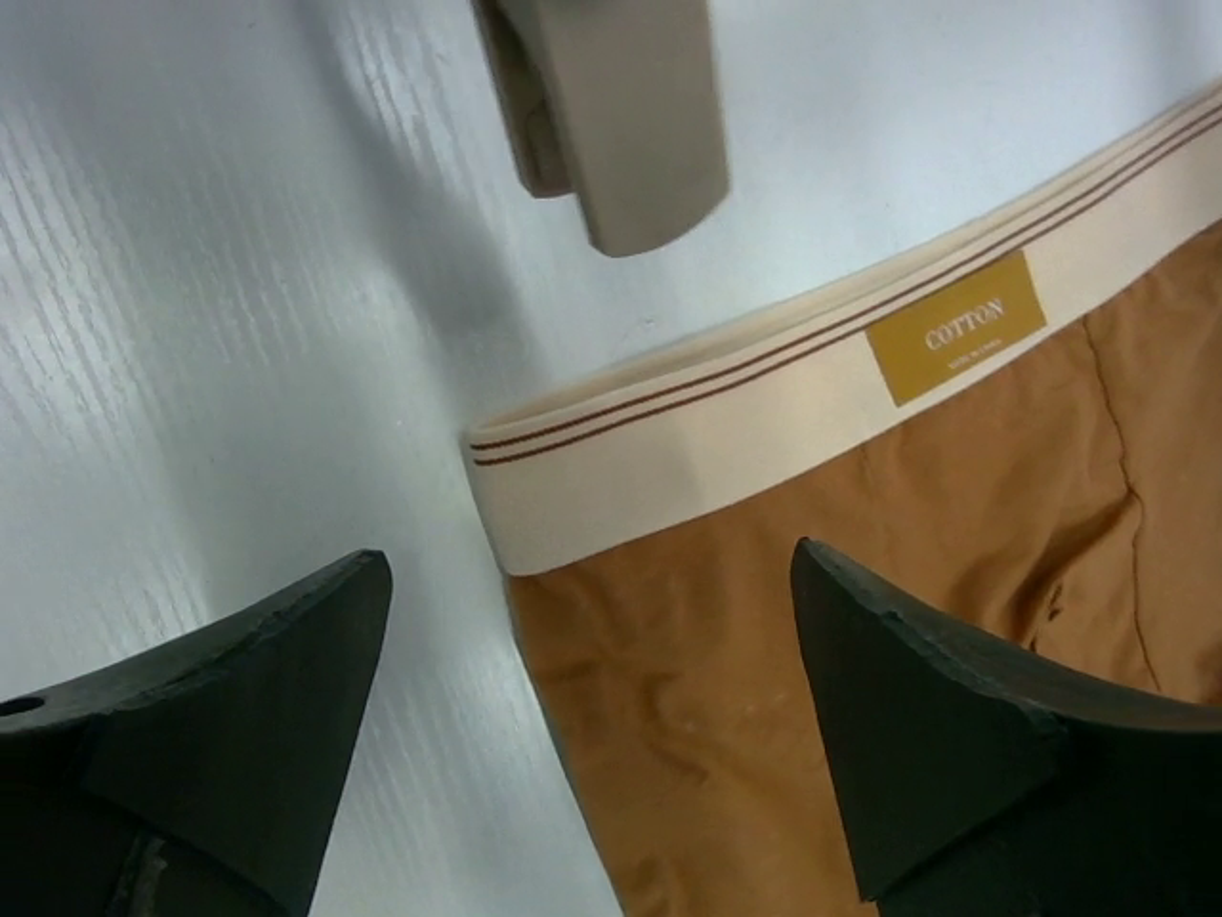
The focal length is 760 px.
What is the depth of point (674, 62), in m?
0.083
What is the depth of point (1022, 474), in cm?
23.0
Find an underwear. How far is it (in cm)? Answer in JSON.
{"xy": [986, 415], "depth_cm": 22.2}
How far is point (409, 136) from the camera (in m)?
0.158
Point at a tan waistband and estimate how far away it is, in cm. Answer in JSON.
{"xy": [715, 419], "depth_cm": 18.9}
